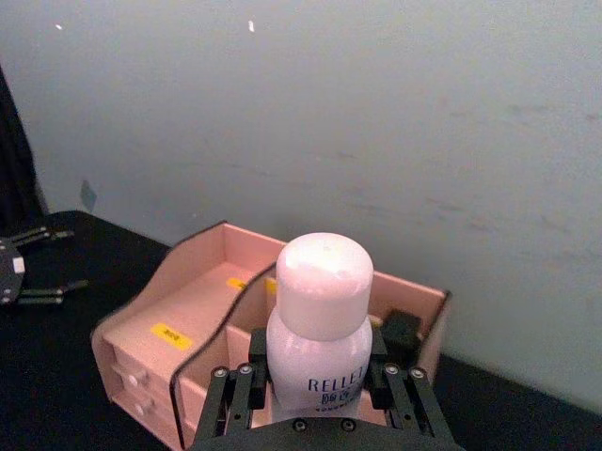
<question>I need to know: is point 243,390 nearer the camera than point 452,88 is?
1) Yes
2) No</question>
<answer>1) Yes</answer>
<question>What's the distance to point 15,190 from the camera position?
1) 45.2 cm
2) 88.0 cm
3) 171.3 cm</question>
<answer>2) 88.0 cm</answer>
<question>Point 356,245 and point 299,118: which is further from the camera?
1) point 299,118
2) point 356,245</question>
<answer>1) point 299,118</answer>
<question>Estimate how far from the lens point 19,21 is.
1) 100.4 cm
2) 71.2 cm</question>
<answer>2) 71.2 cm</answer>
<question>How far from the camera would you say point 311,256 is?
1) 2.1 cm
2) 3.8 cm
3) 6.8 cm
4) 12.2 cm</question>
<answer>4) 12.2 cm</answer>
